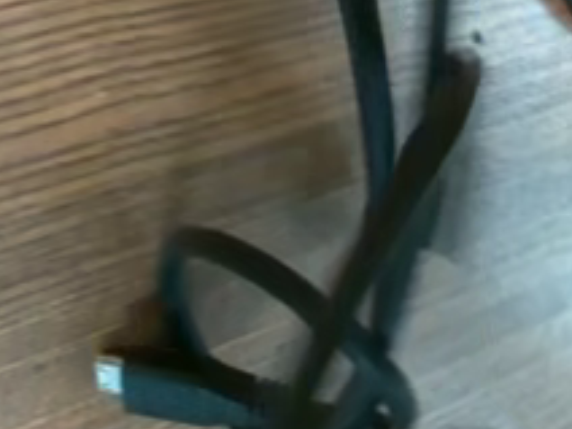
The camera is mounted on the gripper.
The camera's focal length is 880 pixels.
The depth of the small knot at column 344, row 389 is 0.223 m.
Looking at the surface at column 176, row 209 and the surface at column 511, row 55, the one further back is the surface at column 511, row 55.
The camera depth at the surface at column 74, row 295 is 0.182 m.
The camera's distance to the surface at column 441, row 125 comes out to 0.213 m.
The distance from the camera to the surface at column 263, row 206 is 0.197 m.
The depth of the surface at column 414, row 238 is 0.220 m.
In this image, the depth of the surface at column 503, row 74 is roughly 0.217 m.
